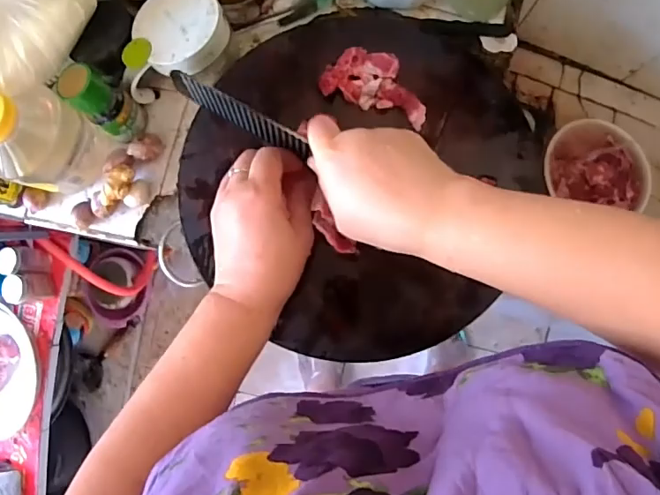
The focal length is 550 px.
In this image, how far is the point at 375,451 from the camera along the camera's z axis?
0.776ft

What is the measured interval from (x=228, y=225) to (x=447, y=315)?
0.20 m

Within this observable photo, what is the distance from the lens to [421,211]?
328 millimetres

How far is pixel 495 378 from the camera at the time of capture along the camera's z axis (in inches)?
10.02

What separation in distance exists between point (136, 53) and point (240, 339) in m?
0.27

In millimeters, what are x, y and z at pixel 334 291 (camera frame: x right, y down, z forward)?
(4, 37, 462)

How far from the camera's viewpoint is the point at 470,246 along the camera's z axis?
1.028ft

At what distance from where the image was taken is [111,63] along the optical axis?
433mm

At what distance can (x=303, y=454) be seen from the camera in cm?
22.6

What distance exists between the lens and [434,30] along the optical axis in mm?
522

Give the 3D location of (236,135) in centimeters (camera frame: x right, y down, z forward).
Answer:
(-8.3, -10.0, 46.9)

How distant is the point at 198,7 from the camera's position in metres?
0.43

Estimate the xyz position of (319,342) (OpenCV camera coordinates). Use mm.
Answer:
(-9, 79, 449)

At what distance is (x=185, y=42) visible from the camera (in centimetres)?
43.1
